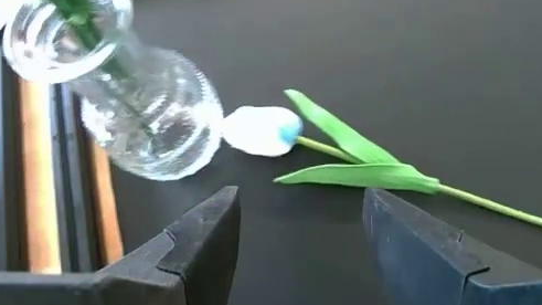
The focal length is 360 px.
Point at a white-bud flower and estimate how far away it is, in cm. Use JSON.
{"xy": [263, 130], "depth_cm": 22.9}
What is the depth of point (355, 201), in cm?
23.2
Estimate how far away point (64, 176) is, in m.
0.244
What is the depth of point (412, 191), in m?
0.229
